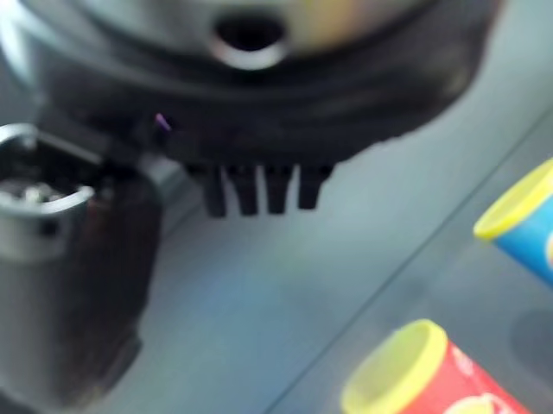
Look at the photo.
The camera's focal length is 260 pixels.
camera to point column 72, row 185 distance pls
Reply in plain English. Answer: Looks like 6.6 cm.
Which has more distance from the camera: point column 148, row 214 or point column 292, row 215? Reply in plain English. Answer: Point column 292, row 215 sits farther back.
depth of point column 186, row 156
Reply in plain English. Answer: It's roughly 7.3 cm from the lens.
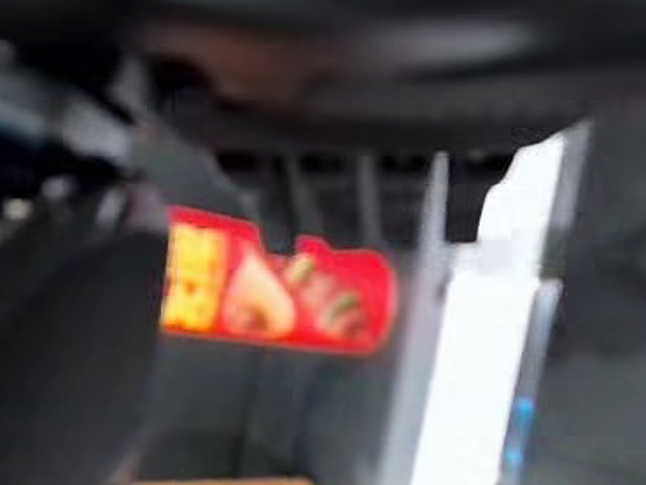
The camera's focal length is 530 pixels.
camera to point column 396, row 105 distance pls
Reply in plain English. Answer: Looks like 6.5 cm.
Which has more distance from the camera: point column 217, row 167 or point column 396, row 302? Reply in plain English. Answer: Point column 396, row 302 sits farther back.
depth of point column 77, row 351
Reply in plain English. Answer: It's roughly 8.5 cm from the lens.
